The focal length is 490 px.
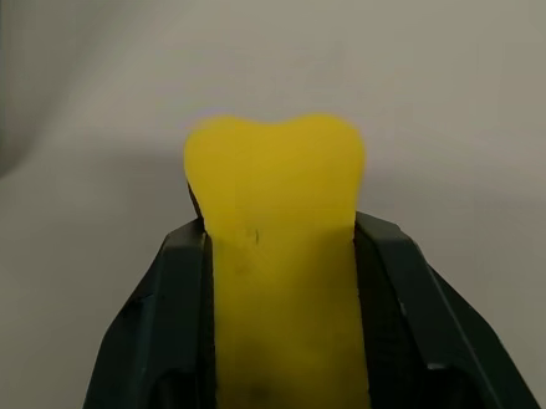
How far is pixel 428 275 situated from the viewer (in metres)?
0.077

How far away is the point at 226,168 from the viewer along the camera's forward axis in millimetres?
92

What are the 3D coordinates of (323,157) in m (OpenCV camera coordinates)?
(0.010, -0.009, 0.097)

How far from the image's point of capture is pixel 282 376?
8.1cm

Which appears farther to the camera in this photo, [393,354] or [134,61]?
[134,61]

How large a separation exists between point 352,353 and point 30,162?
0.249 ft

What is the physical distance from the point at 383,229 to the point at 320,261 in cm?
1.3

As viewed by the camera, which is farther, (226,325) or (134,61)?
(134,61)

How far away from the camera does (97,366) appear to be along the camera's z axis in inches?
2.46

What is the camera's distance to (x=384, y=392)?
7.4 cm

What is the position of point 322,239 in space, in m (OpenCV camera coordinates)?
(0.009, 0.006, 0.090)

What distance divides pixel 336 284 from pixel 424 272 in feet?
0.053

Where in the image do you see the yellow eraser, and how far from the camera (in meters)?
[274, 169], 0.093 meters

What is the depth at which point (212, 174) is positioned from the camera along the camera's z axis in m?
0.091

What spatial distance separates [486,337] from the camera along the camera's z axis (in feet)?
0.228

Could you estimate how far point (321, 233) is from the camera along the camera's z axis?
91 mm

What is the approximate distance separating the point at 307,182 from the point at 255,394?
3.9 cm
